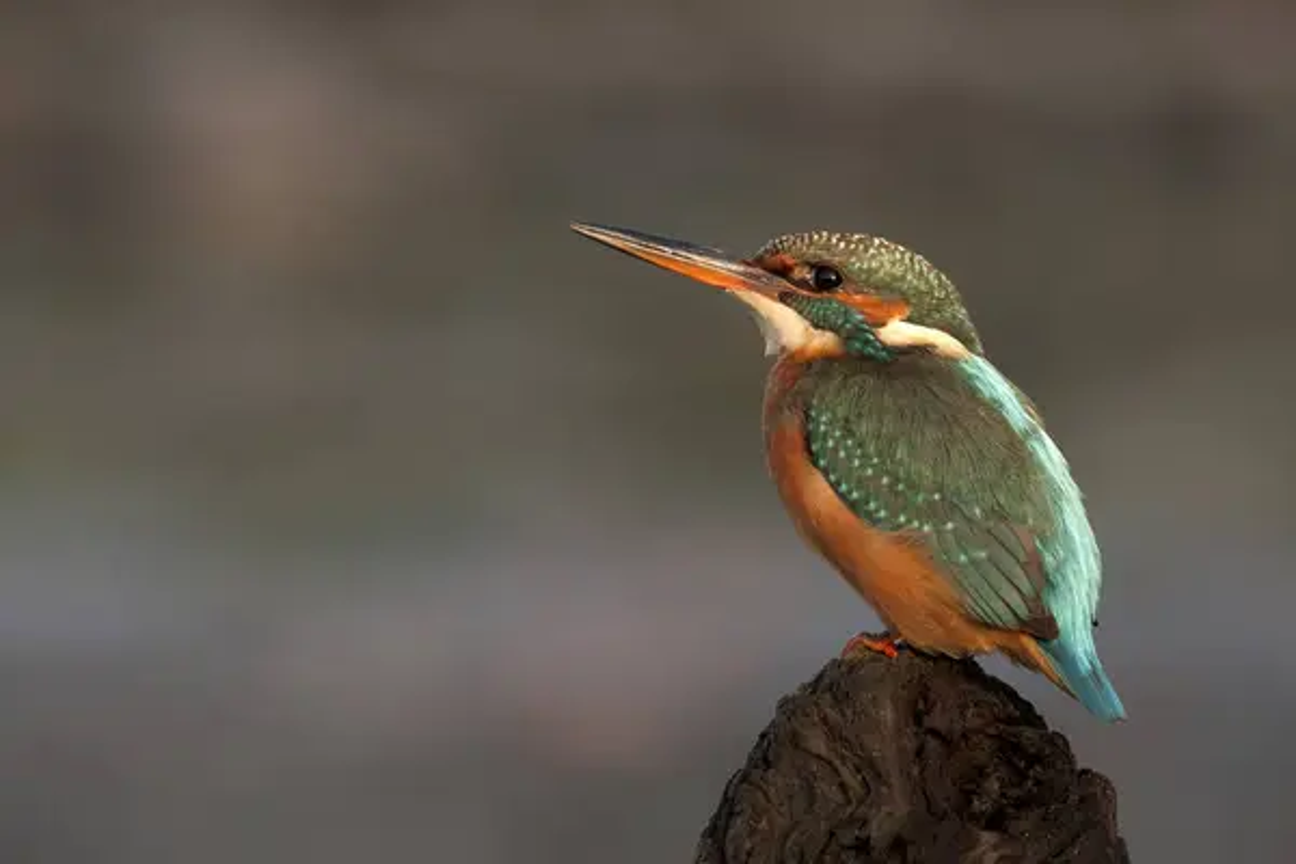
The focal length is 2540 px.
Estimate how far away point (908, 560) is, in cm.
51.6
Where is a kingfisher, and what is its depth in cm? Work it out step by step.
Position in the image: (910, 452)
Edge pixels: (612, 227), (1113, 720)
Apparent span = √((1113 - 612)² + (720 - 227)²) = 703 px
Physical span ≈ 14.3 cm
Distance from the camera = focal length · physical span / apparent span = 2540 · 14.3 / 703 = 51.7 cm
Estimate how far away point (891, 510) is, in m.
0.515
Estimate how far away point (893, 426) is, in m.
0.513
